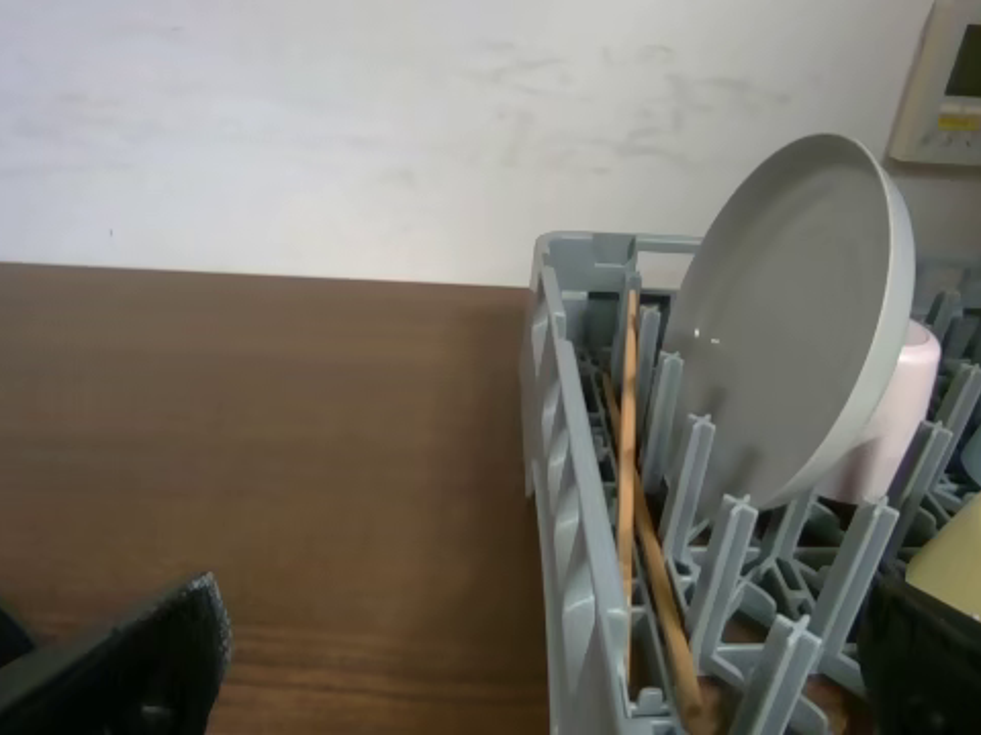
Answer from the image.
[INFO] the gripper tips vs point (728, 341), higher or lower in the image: lower
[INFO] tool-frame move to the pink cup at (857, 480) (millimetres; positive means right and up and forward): (161, -123, 212)
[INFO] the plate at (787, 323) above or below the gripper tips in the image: above
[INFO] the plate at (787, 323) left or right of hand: right
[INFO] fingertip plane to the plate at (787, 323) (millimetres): 229
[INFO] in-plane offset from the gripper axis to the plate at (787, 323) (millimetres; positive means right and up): (118, -43)
